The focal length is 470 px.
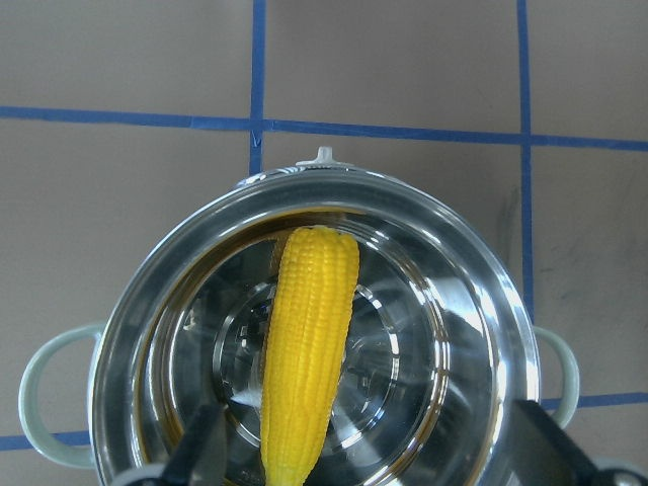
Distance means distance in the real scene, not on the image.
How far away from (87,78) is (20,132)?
62mm

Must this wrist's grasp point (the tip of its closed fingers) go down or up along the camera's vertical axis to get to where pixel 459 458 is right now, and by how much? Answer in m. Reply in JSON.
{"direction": "down", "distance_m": 0.075}

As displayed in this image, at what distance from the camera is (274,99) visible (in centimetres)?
38.0

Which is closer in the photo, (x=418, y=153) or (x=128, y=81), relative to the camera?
(x=128, y=81)

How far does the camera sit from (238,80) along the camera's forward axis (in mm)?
375

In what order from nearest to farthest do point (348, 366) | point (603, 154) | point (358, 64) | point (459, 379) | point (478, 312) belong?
point (478, 312), point (459, 379), point (348, 366), point (358, 64), point (603, 154)

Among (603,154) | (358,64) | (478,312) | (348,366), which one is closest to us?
(478,312)

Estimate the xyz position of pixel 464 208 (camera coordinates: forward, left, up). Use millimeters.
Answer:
(409, -118, 30)

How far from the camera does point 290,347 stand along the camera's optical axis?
0.934 feet

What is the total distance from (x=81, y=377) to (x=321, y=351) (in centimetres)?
19.0

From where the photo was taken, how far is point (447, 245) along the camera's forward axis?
0.273 meters

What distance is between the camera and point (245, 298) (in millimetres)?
327

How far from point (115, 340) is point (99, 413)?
3.4 centimetres

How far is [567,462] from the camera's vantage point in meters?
0.110

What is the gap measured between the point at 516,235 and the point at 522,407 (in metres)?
0.307

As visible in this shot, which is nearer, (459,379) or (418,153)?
(459,379)

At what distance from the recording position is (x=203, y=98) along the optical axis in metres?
0.369

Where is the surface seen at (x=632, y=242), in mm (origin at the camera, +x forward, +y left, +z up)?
(440, -286, 0)

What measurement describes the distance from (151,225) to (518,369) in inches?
10.83

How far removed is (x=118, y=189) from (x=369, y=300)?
206mm

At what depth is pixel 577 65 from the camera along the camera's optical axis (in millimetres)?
437

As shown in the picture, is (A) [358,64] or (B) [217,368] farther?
(A) [358,64]

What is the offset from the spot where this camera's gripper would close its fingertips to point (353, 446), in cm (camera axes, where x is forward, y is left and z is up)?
(17.6, -0.6, -8.8)

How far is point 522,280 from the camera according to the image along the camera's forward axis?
417 millimetres

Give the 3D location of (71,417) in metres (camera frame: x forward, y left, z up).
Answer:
(0.342, 0.189, -0.129)

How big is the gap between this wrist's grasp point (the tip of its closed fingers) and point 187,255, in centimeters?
12.8

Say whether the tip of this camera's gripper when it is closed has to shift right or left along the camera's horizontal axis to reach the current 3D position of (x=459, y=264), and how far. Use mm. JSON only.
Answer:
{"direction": "right", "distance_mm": 65}
